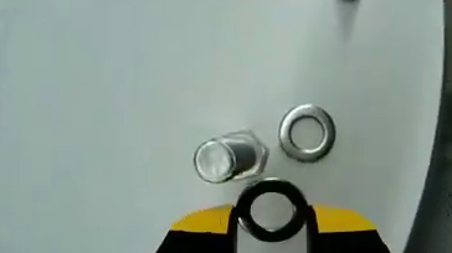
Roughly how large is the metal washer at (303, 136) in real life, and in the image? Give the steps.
Physical size ≈ 3.8 cm
Edge pixels: (286, 153), (327, 113)
Apparent size = √((327 − 286)² + (153 − 113)²) = 57 px
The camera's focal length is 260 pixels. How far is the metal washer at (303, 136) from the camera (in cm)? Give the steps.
Distance from the camera = focal length × physical size / apparent size = 260 × 3.8 / 57 = 17.3 cm
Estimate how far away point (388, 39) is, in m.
0.182
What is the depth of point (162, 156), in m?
0.176
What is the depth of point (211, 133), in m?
0.177
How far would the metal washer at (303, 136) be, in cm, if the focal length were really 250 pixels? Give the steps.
Distance from the camera = focal length × physical size / apparent size = 250 × 3.8 / 57 = 16.7 cm
